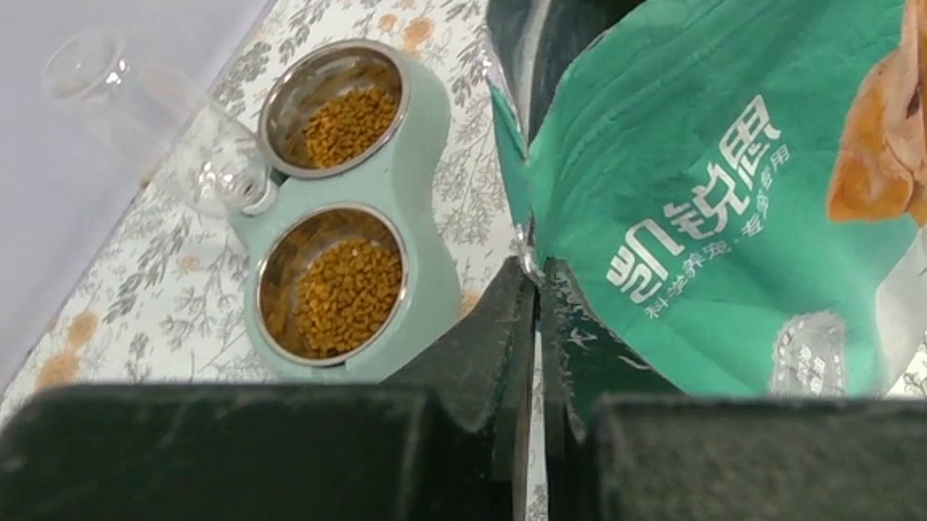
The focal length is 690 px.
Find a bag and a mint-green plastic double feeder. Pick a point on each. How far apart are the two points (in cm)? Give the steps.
Bag: pixel (735, 7), depth ≈ 15.1 cm
Mint-green plastic double feeder: pixel (360, 200), depth ≈ 51.3 cm
Gap in the image plane ≈ 18.6 cm
Depth gap = 51.3 − 15.1 = 36.2 cm
Straight-line distance = √(gap in the image plane² + depth gap²) = √(18.6² + 36.2²) = 40.7 cm
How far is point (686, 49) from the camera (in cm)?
14.8
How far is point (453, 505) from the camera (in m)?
0.046
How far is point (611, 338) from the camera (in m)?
0.098
